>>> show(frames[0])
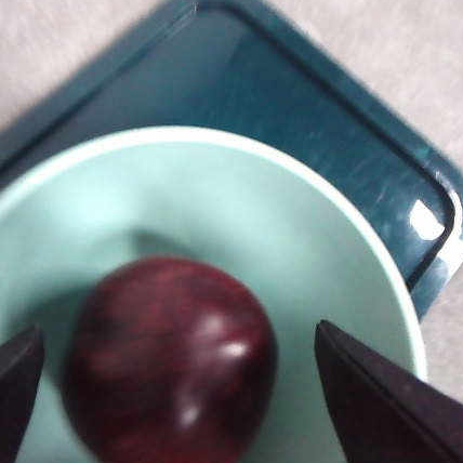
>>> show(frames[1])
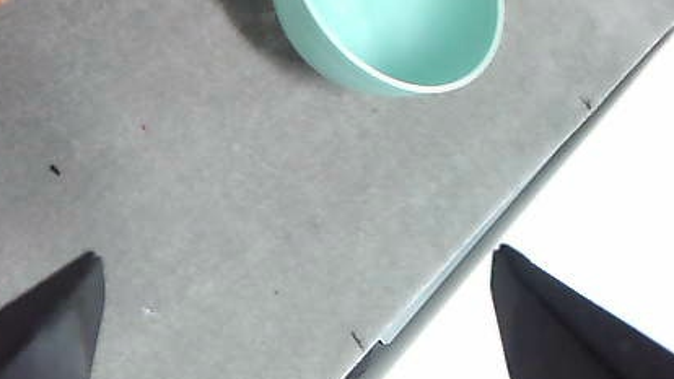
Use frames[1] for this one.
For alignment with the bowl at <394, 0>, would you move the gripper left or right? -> Right
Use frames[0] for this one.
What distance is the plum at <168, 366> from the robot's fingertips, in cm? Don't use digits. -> One centimetre
